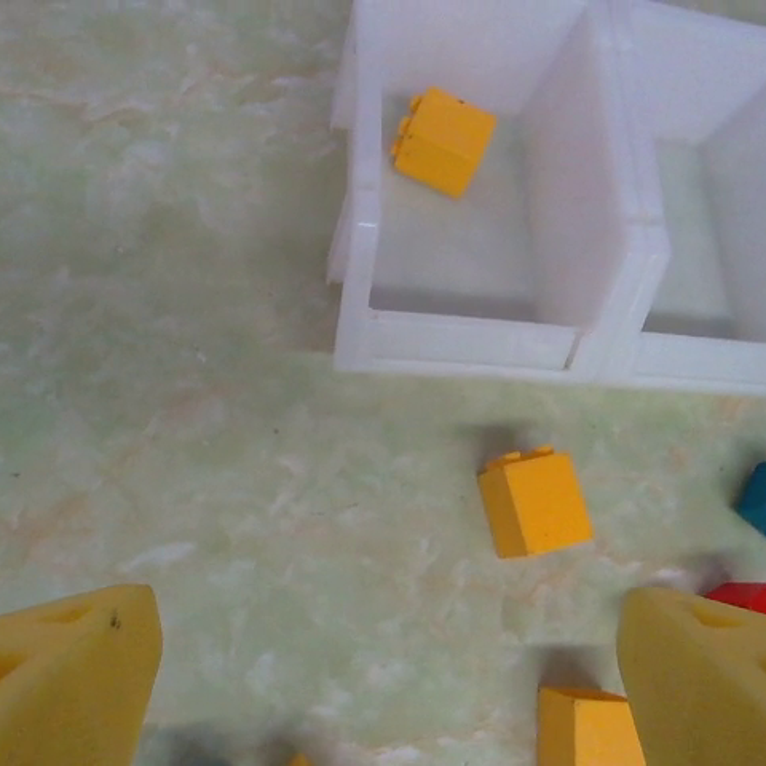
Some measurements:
Which side of the yellow brick at <442, 136> is the midpoint between the yellow brick at <442, 136> and the orange lego at <584, 725>, right or left?
right
If you push the orange lego at <584, 725> toward the centre of the photo, on which side of it are you, right or left?
right
Measuring distance in pixels from the image's bottom edge, which of the orange lego at <584, 725> or the yellow brick at <442, 136> is farther?
the yellow brick
